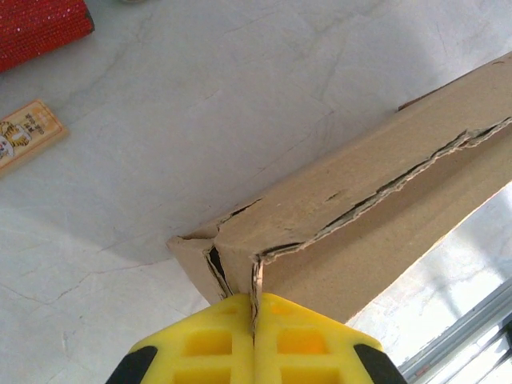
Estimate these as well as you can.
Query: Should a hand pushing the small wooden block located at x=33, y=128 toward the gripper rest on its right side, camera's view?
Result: No
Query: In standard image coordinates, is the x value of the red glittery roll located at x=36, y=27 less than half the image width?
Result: Yes
